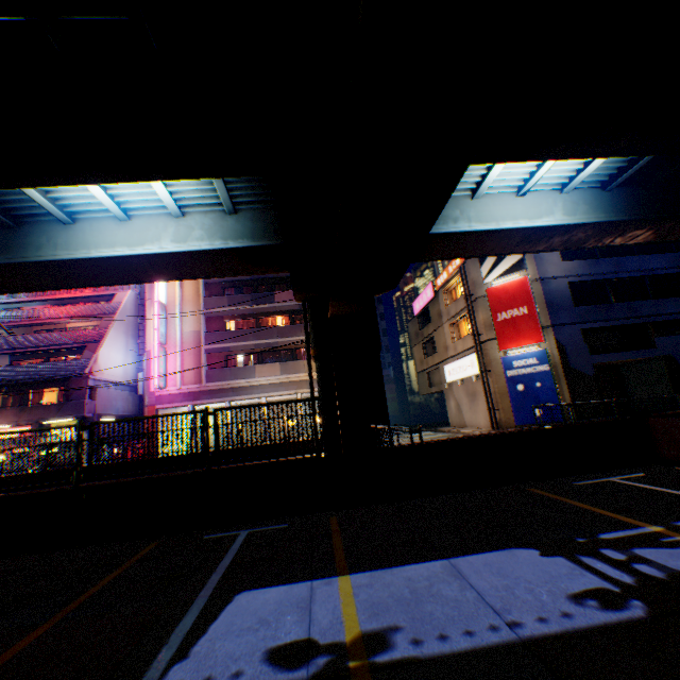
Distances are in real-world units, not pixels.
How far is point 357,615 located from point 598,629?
70.9 inches

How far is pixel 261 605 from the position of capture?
10.8ft

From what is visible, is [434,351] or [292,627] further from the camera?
[434,351]

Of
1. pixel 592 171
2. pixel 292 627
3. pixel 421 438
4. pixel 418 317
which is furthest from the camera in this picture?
pixel 418 317

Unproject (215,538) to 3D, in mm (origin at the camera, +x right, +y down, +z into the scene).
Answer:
(-2045, 3246, 5570)

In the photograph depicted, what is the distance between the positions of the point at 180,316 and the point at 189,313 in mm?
772

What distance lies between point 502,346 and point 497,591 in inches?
823

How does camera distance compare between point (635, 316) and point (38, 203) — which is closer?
point (38, 203)

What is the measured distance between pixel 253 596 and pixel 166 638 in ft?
2.70

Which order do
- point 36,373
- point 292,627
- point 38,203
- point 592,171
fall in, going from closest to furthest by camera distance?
point 292,627, point 38,203, point 592,171, point 36,373

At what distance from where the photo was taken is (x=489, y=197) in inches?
497

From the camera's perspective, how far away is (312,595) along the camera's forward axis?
3.37 metres

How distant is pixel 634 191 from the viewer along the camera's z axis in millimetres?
13117

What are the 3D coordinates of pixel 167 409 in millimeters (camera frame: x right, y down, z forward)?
(-14719, 5933, 28984)

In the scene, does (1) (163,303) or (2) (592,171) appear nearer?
(2) (592,171)

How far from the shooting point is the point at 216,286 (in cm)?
3083

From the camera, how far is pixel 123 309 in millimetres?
32438

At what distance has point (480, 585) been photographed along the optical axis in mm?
3186

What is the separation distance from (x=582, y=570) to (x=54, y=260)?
1472 centimetres

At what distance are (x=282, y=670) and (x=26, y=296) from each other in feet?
145

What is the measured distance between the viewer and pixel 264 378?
2792 cm

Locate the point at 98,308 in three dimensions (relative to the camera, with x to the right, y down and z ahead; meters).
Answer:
(-23.02, -2.98, 32.38)

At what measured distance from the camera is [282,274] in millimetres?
30109
